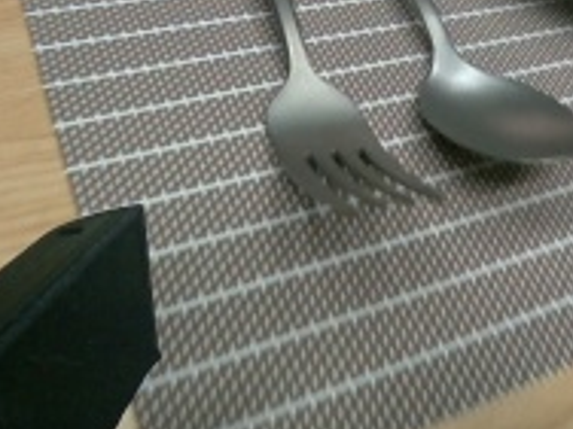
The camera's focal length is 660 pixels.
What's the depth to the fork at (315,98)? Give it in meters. Approx. 0.160 m.
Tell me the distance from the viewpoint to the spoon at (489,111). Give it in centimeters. Approx. 15.6 cm.
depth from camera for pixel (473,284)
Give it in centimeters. Approx. 13.5 cm.
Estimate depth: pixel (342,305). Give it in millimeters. Approx. 131 mm.
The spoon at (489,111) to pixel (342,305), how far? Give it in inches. Approx. 2.5 in.
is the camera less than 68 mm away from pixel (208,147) No.
